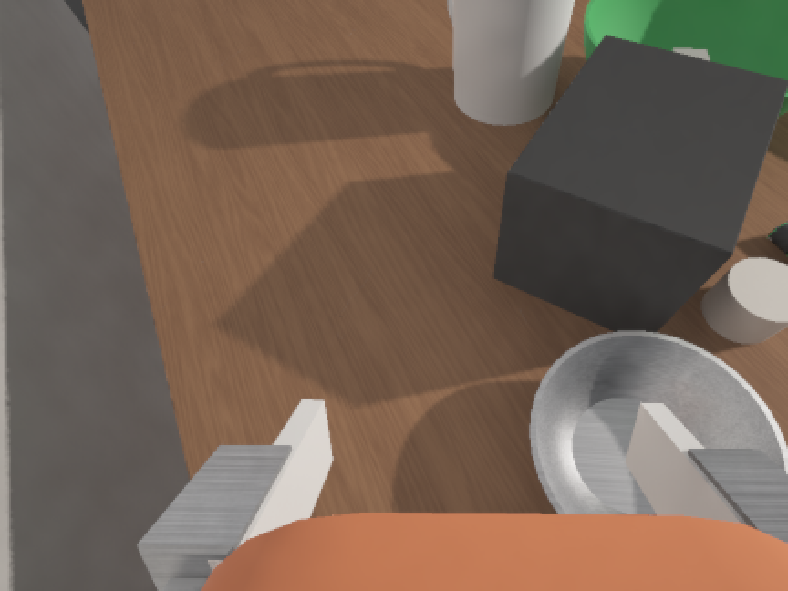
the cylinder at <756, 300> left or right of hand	right
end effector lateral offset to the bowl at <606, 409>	3.2 inches to the right
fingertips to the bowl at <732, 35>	17.3 inches
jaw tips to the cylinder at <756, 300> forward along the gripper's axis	4.7 inches
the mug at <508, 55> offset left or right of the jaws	1.4 inches to the right
